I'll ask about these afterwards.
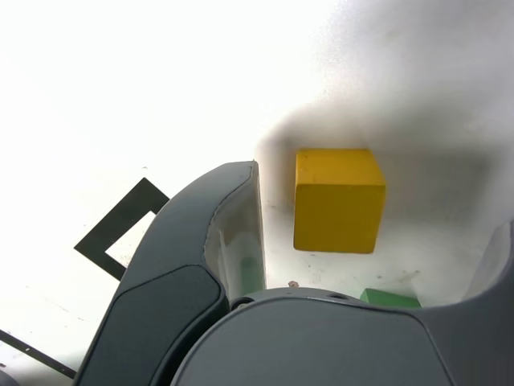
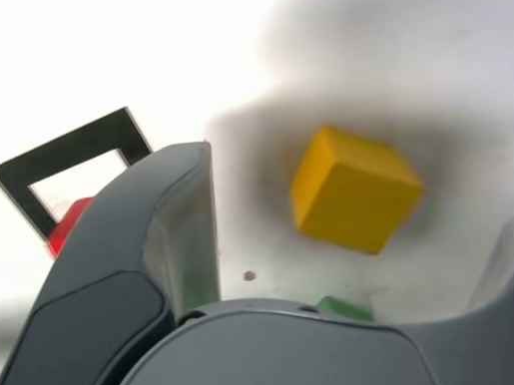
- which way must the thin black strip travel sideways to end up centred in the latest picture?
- right
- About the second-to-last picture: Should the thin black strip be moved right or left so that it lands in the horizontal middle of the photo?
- right
